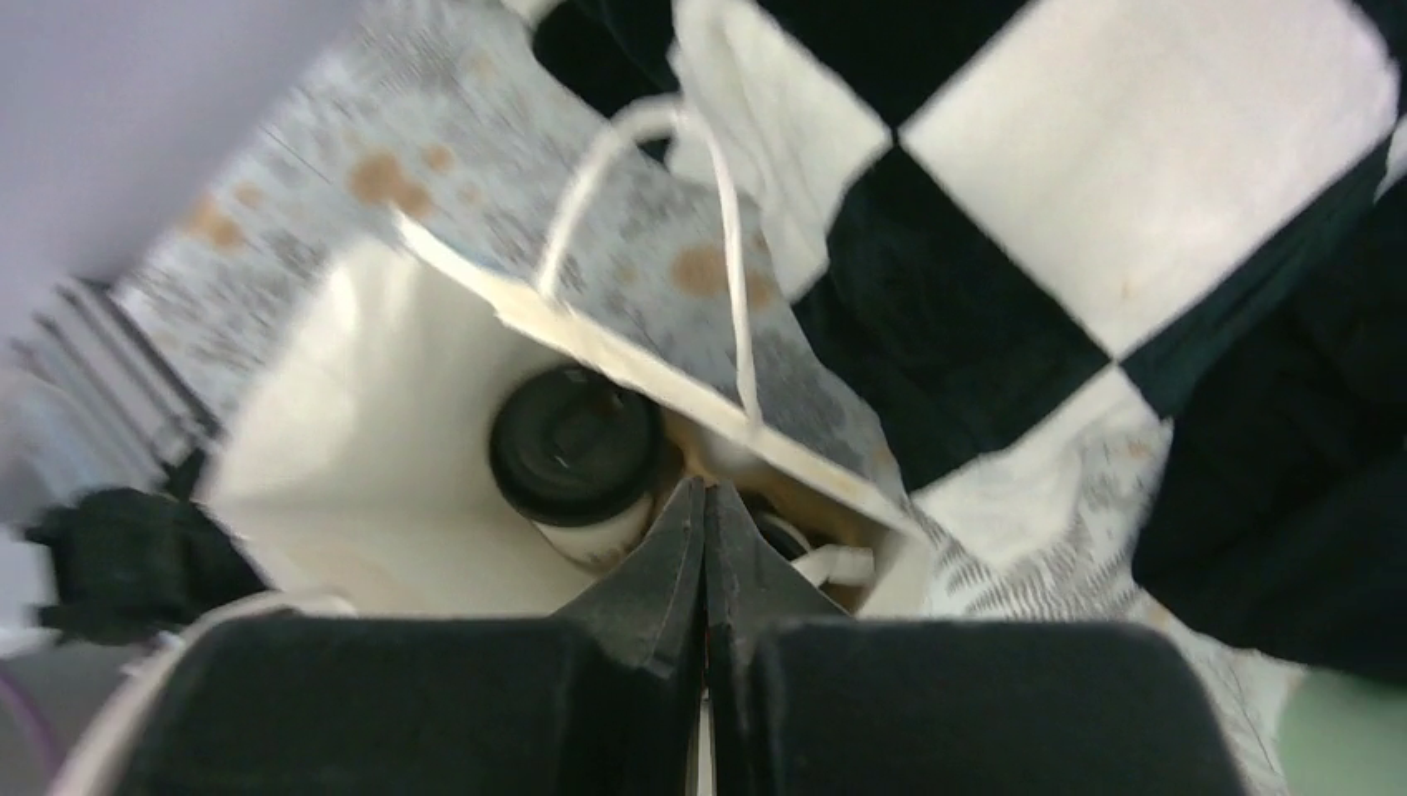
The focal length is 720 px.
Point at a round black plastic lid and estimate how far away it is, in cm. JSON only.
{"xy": [578, 430], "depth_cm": 35.1}
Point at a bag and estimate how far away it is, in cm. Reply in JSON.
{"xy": [359, 504], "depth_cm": 30.4}
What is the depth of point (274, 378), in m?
0.25
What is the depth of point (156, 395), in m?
0.58
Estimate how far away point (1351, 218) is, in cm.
34.6
